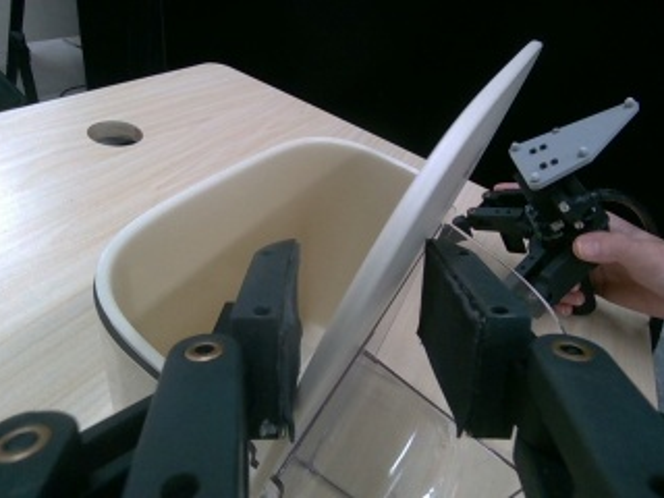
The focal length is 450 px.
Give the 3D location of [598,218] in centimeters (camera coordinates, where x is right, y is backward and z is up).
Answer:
(18.4, -31.6, 2.1)

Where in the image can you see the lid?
(428, 208)

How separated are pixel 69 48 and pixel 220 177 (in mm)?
1773

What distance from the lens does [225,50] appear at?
1.137 meters

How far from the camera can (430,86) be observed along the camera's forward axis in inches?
34.66

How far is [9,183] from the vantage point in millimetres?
338

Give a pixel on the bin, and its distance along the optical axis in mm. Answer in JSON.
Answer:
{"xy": [220, 218], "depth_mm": 181}

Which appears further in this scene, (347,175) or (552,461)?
(347,175)

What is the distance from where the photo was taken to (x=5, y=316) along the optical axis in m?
0.255

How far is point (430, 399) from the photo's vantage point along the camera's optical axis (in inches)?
11.43

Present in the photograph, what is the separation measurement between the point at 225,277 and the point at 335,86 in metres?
0.883

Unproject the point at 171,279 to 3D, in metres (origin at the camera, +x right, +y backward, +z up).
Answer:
(-0.060, -0.166, -0.011)

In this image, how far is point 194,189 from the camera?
163 millimetres

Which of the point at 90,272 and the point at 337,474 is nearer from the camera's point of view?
the point at 337,474

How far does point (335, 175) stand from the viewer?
0.228 m

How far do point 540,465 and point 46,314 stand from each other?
280 millimetres

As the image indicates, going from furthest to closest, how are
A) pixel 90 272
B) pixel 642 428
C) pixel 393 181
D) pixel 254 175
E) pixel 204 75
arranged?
pixel 204 75
pixel 90 272
pixel 393 181
pixel 254 175
pixel 642 428

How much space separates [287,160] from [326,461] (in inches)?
6.30

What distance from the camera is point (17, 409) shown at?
21.9 cm
